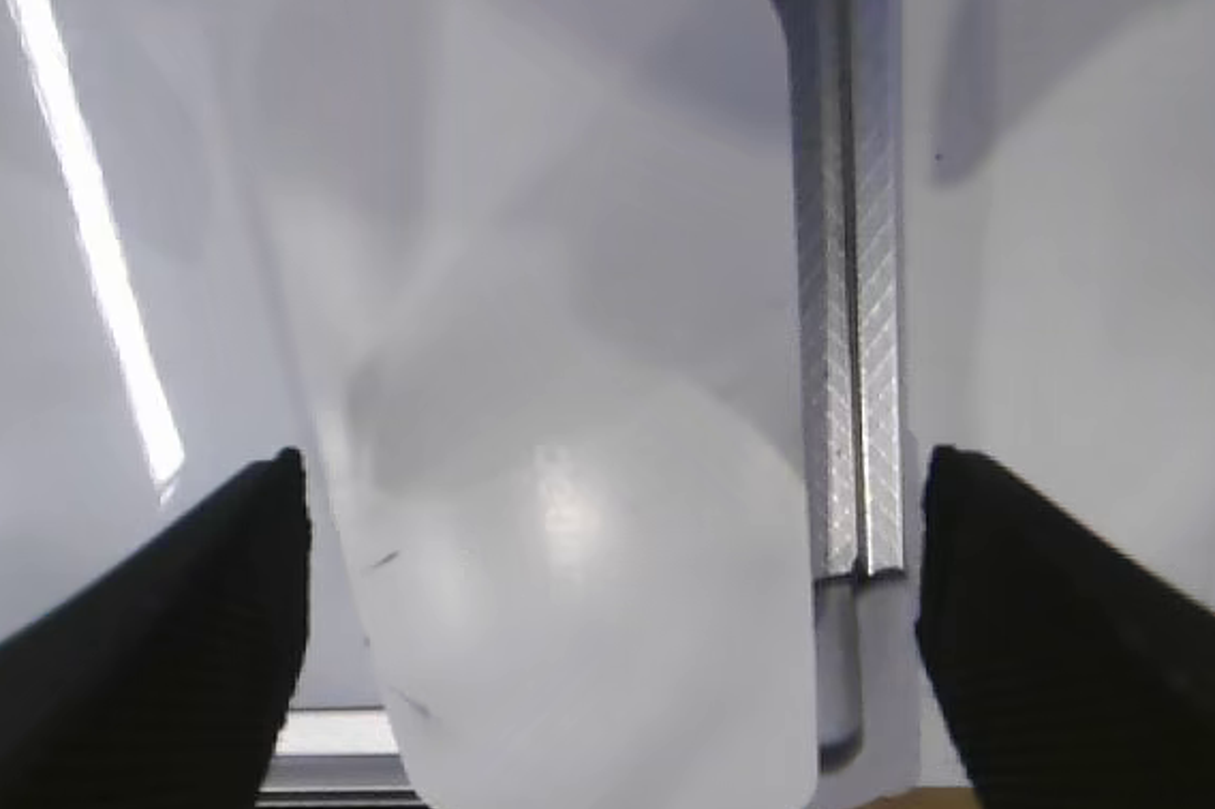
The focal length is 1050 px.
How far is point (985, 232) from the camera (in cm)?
16.1
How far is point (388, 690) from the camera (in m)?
0.152
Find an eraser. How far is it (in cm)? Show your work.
Position in the image: (552, 386)
Edges: (312, 398), (797, 375)
Apparent size = √((797 − 312)² + (398 − 375)²) = 486 px
Actual size ≈ 6.1 cm
Distance = focal length × actual size / apparent size = 1050 × 6.1 / 486 = 13.2 cm
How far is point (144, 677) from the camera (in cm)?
7.8
